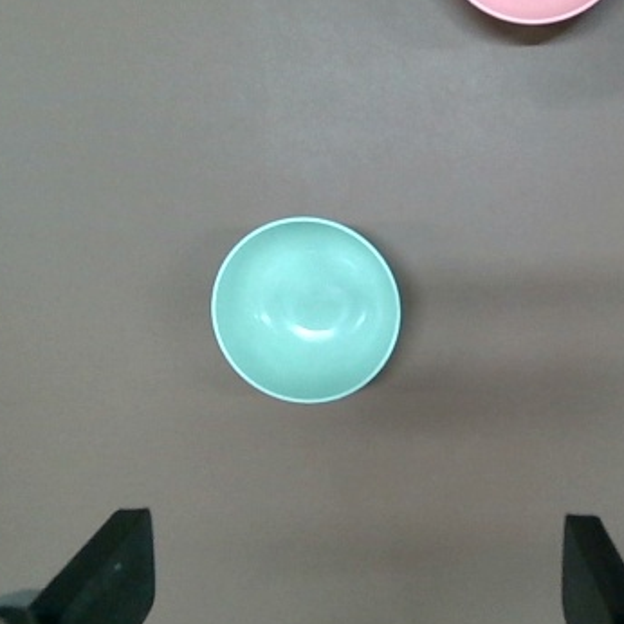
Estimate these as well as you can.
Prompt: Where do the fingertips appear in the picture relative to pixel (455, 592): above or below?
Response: above

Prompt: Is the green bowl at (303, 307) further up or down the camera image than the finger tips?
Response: up

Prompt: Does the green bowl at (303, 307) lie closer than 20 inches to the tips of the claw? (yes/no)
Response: yes

